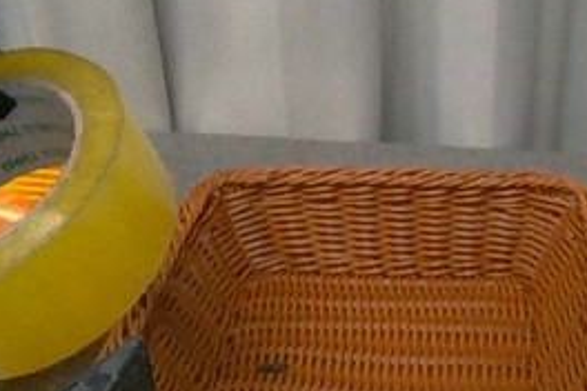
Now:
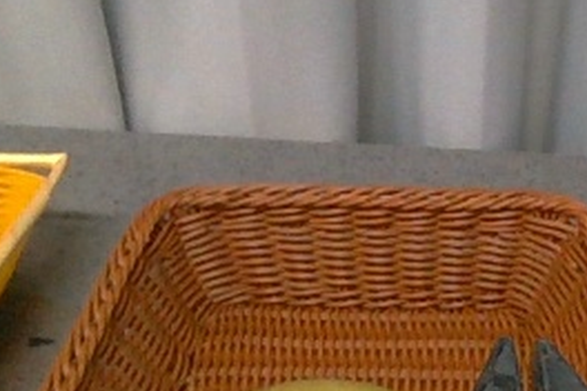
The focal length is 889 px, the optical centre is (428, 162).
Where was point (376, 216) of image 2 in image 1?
[399, 194]
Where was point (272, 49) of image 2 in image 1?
[305, 56]
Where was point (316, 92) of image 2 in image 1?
[344, 95]
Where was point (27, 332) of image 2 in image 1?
hidden
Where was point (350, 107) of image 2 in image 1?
[373, 110]
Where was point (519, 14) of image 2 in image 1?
[526, 25]
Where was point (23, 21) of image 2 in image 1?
[84, 30]
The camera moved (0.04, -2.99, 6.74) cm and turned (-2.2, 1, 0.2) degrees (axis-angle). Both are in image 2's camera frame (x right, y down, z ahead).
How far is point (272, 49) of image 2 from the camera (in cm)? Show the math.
In image 1: (305, 56)
Lens distortion: small
Without the rotation = (305, 56) rotated by (2.2, -1, -0.2) degrees = (288, 21)
Parallax in y = 21 − 49 = -28 px
Pixels from centre = 21 − 162 = -141 px
Depth = (focal length × move down − pixels from centre × move ahead) / parallax = (889 × (-2.99) − (-141) × 6.74) / (-28) = (-2658.11 − (-950.34)) / (-28) = -1707.77 / (-28) = 61.0 cm
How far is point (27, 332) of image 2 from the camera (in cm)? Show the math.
In image 1: hidden, so can't triangulate
Depth by eye ≈ 47.1 cm
